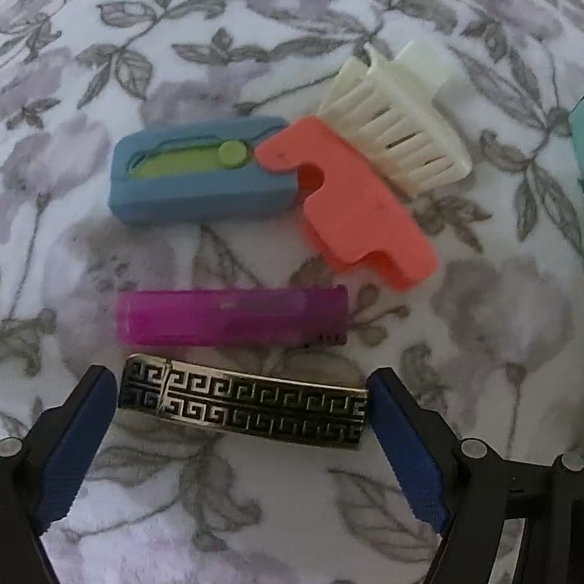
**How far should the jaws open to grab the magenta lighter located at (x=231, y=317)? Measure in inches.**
0.8 in

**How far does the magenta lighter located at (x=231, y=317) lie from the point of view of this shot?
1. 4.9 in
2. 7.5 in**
1

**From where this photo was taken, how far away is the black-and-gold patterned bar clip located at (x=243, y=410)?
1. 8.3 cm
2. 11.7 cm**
2

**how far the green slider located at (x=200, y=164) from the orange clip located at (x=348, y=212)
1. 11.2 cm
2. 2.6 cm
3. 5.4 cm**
3

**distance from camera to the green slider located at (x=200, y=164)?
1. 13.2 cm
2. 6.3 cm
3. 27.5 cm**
1

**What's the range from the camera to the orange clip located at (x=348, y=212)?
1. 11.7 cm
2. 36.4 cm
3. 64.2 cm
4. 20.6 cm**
1

